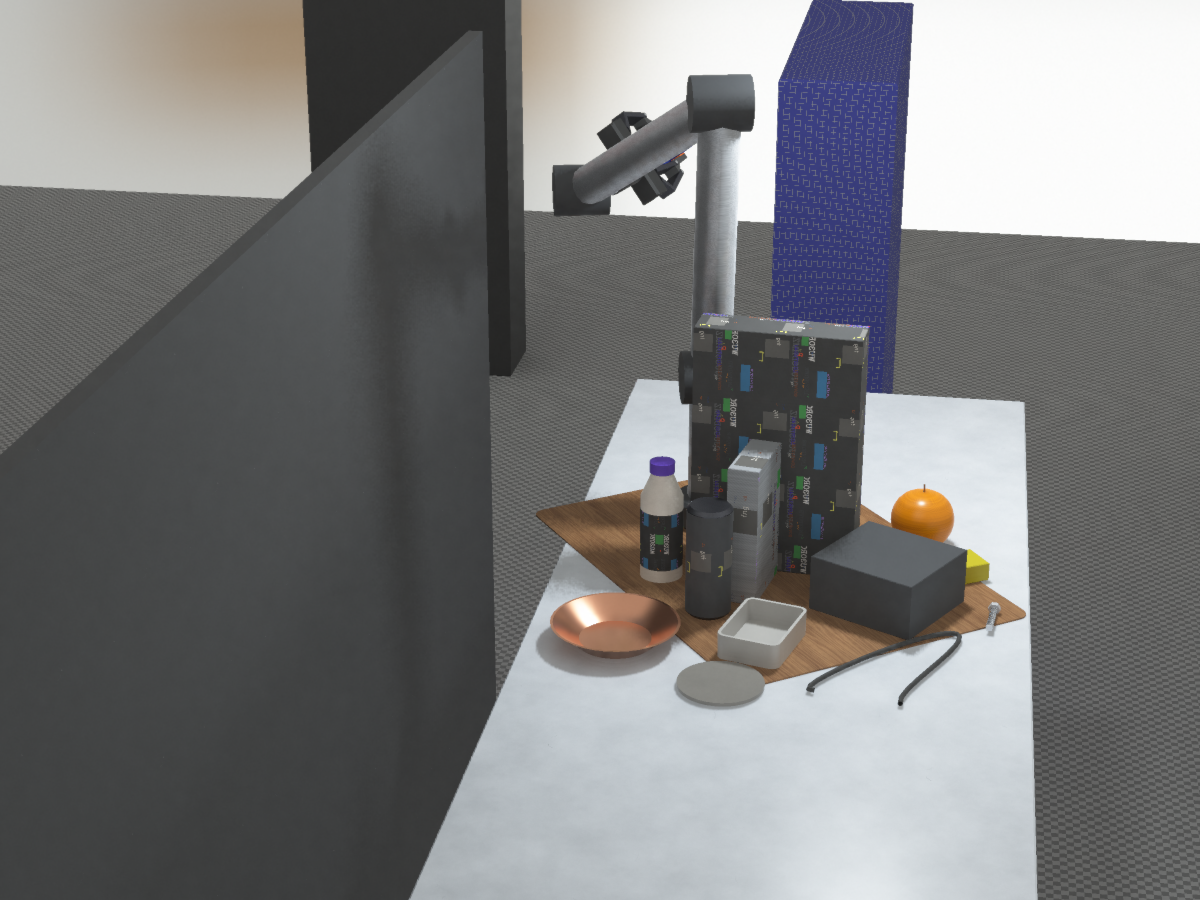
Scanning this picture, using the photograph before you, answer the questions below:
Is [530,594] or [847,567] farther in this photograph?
[530,594]

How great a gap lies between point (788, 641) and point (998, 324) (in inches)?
152.46

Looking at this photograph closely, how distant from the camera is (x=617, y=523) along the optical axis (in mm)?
2734

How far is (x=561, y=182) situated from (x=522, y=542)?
6.826 feet

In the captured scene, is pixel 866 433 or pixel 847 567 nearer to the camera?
pixel 847 567

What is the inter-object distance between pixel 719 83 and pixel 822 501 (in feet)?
1.638

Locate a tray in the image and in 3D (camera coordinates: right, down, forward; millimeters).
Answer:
(761,633), at (181, 206, 2450)

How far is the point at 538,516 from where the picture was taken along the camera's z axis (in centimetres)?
275.4

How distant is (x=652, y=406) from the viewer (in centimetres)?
311.1

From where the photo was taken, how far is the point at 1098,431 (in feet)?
17.648

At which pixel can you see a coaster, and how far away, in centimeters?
(720, 683), 234.0 centimeters

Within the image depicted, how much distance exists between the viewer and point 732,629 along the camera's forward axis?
7.988ft

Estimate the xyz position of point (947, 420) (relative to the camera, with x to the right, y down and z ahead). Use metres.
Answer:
(0.488, -0.041, 3.062)

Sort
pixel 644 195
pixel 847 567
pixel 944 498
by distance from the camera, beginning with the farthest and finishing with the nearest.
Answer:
pixel 644 195
pixel 944 498
pixel 847 567

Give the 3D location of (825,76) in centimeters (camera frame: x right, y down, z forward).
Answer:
(35.3, -58.5, 341.8)

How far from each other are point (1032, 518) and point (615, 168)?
2.463 m

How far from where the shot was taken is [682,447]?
2.970 meters

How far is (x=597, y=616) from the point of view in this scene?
8.145 ft

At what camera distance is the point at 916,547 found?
8.236 ft
